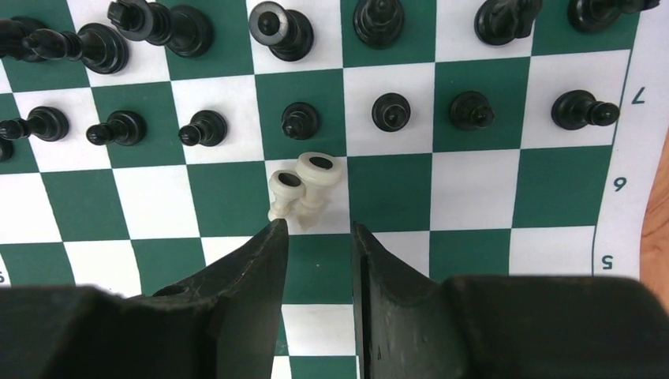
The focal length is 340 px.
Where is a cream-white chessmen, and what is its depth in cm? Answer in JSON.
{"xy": [319, 169], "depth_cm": 13.5}
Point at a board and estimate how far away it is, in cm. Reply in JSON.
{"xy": [514, 199], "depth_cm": 15.0}
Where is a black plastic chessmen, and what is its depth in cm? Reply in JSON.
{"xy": [175, 27], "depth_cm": 12.2}
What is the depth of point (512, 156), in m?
0.145
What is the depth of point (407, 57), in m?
0.135
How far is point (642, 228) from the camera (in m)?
0.151
